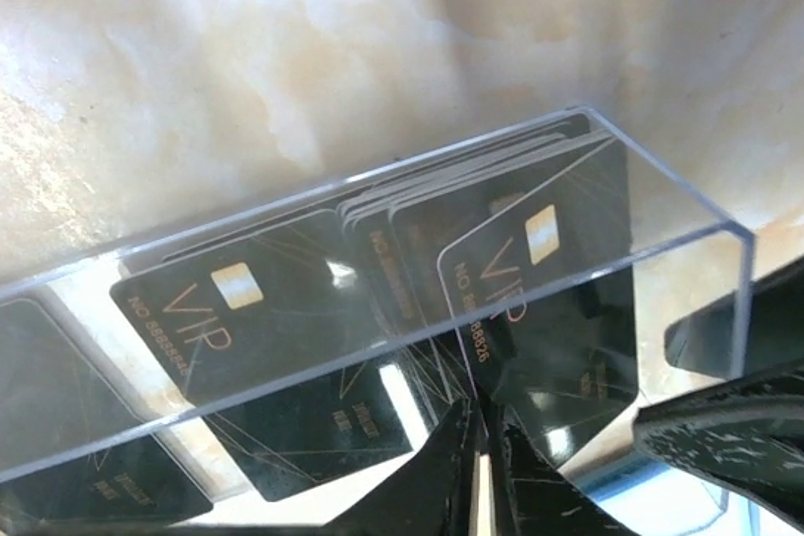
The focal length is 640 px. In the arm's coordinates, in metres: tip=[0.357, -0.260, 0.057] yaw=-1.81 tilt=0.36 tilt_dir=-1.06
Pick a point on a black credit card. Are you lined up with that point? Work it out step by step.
Black credit card: pixel (120, 485)
Spot straight below the gripper: (456, 359)
Gap right in the picture ≈ -0.094 m
Gap up in the picture ≈ -0.035 m
Picture right, in the arm's axes = (cos(yaw), sin(yaw)) = (cos(-1.81), sin(-1.81)) = (-0.237, -0.972)
Picture up, in the arm's axes = (-sin(yaw), cos(yaw)) = (0.972, -0.237)
Move = gap right × picture right + gap up × picture up = -0.094 × (-0.237, -0.972) + (-0.035) × (0.972, -0.237) = (-0.012, 0.100) m
New position = tip + move = (0.357, -0.260) + (-0.012, 0.100) = (0.345, -0.160) m
Length of the move = √((-0.012)² + 0.100²) = 0.101 m
Lined up (within 0.02 m)? 0.101 ≥ 0.02, so no
